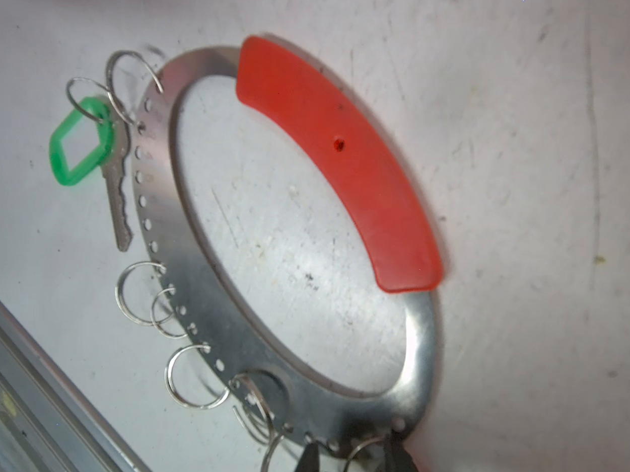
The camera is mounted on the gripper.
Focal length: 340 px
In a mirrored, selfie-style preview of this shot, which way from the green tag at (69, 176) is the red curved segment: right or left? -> left
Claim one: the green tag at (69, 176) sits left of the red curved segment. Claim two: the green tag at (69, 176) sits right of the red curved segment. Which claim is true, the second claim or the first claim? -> the first claim
